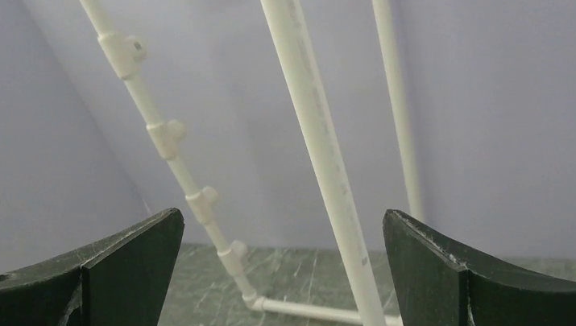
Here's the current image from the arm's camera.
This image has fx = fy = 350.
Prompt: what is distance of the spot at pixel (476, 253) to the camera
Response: 3.5 inches.

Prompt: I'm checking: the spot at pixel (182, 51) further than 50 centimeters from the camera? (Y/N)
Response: Y.

